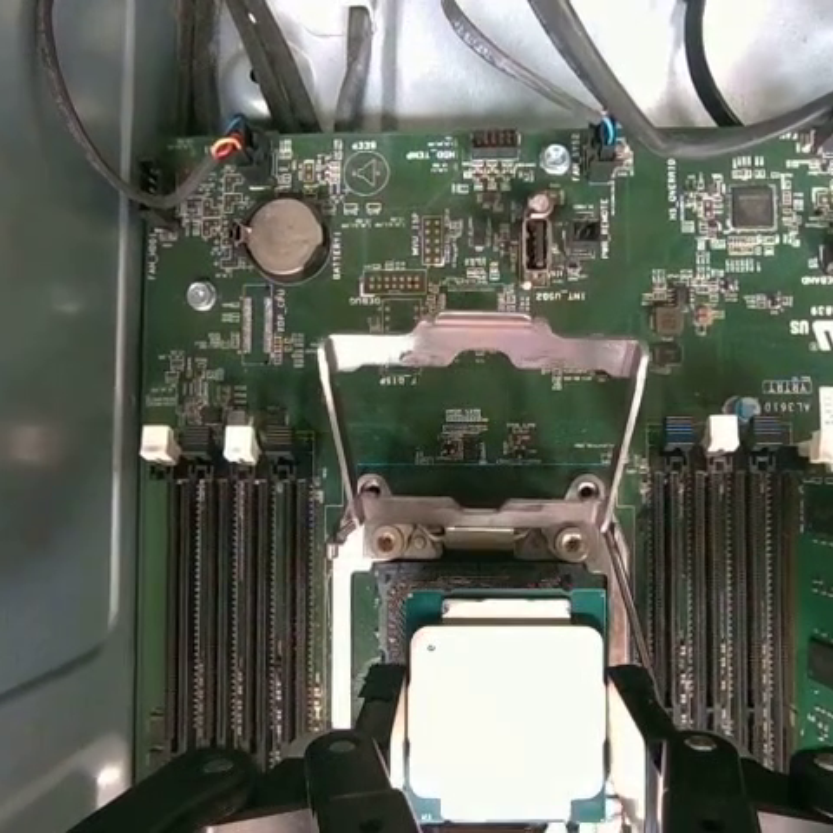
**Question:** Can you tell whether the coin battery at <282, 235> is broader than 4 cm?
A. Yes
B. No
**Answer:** B.

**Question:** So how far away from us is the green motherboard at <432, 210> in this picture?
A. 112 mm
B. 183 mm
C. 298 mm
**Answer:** B.

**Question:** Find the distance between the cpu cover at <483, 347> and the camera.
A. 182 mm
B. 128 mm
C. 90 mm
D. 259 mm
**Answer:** A.

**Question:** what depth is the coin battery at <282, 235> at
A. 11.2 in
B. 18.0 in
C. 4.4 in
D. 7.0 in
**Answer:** D.

